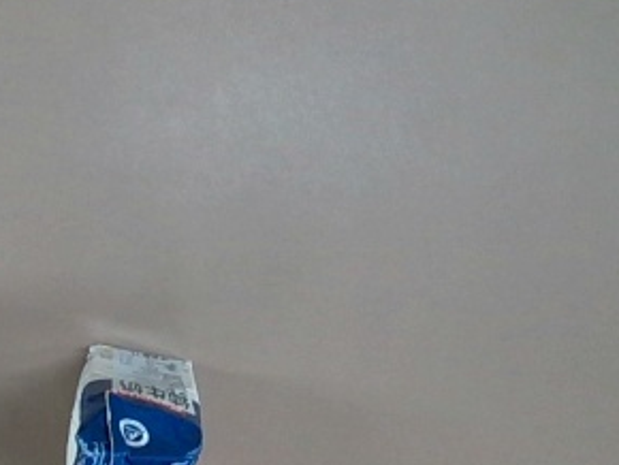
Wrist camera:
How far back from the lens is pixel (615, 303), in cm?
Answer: 66.2 centimetres
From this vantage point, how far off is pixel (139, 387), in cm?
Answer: 47.6 centimetres
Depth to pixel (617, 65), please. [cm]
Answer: 65.2 centimetres
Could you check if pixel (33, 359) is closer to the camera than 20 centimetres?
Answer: No
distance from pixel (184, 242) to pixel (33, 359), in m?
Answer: 0.139 metres
